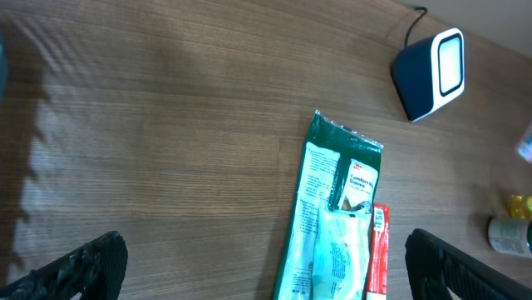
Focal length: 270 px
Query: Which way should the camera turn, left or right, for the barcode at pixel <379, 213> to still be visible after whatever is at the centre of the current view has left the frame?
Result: Right
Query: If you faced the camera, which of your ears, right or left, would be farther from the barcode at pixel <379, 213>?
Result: Right
